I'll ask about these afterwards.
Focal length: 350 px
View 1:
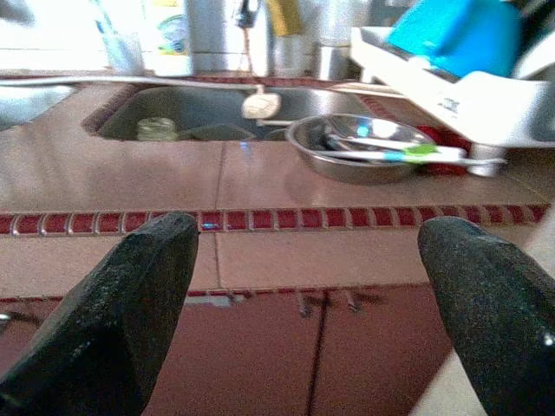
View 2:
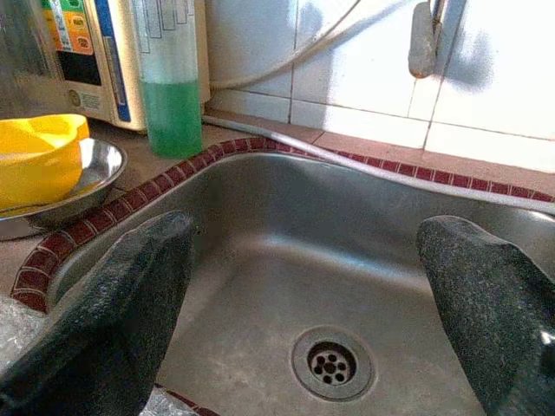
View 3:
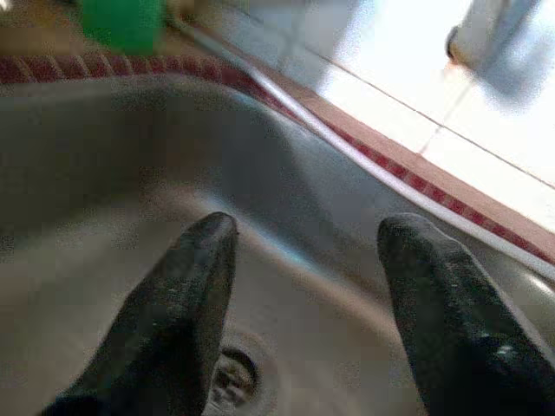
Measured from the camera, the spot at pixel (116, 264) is 303 mm away.
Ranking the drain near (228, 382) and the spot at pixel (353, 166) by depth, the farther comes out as the spot at pixel (353, 166).
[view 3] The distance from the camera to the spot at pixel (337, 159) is 315 mm.
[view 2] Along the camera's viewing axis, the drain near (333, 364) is 357 mm out.
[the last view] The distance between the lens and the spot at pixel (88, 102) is 244 mm.
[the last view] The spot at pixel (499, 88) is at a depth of 315 mm.
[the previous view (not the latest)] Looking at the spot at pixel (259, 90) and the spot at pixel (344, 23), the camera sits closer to the spot at pixel (344, 23).
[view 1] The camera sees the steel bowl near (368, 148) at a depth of 336 mm.
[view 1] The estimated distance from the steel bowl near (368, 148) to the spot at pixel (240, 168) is 125 mm.
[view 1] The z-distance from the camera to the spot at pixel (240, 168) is 325 mm.
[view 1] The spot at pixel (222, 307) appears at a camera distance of 381 mm.
